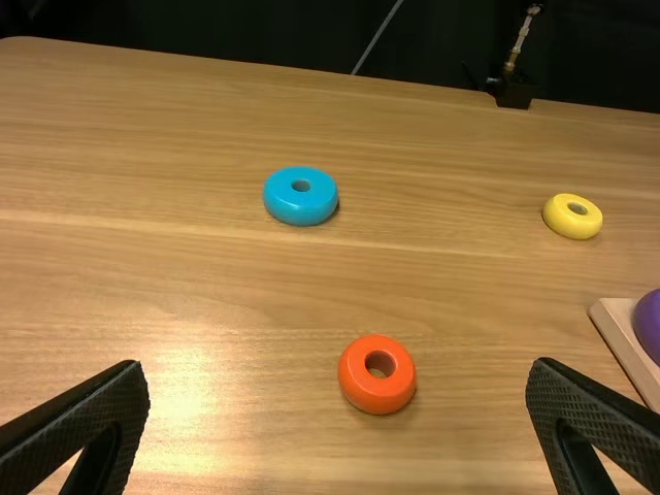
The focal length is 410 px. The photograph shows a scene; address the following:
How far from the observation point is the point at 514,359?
254 millimetres

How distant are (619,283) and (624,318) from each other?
6.8 cm

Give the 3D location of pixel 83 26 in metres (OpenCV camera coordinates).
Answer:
(-0.367, -0.321, 0.585)

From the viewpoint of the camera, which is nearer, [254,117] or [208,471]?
[208,471]

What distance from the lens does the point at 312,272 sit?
28.7 cm

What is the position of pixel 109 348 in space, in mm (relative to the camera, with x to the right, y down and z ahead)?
(-126, 58, 226)

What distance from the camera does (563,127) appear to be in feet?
1.751

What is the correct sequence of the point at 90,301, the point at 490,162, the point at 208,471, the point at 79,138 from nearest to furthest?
the point at 208,471 < the point at 90,301 < the point at 79,138 < the point at 490,162

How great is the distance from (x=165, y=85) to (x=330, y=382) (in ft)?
1.369

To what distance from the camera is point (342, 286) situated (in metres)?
0.282

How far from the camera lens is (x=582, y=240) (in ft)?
1.161

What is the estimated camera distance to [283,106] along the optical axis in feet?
1.552

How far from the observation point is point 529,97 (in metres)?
0.550

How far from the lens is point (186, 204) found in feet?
1.062

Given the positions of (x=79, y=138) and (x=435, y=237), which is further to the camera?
(x=79, y=138)

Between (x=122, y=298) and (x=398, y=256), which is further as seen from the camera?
(x=398, y=256)

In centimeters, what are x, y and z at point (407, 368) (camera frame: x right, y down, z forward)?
(4.0, 6.6, 21.7)

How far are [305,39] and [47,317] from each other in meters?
0.534

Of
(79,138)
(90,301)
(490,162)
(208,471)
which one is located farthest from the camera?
(490,162)

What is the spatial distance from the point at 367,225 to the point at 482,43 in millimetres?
475

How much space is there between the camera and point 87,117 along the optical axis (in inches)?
15.87

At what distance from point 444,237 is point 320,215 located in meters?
0.105

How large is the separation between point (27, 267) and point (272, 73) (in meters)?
0.393
